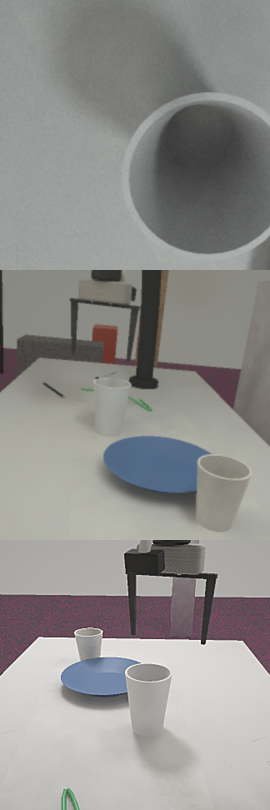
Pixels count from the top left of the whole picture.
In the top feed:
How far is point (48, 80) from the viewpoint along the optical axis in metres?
0.26

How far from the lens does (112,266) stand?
0.27m

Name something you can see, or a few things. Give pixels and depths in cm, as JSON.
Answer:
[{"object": "cup", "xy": [208, 176], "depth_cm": 23.6}]

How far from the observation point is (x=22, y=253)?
0.28 meters

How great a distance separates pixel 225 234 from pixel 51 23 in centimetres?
16.9

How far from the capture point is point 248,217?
17.0 centimetres

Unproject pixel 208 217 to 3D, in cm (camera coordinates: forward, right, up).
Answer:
(18.7, 3.7, -4.2)

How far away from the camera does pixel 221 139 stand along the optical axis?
0.24 m

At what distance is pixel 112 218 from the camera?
26.8 centimetres

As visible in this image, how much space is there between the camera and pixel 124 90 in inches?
9.86

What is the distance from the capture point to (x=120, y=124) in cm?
25.5

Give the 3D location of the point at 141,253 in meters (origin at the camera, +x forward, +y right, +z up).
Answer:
(0.270, 0.005, -0.084)
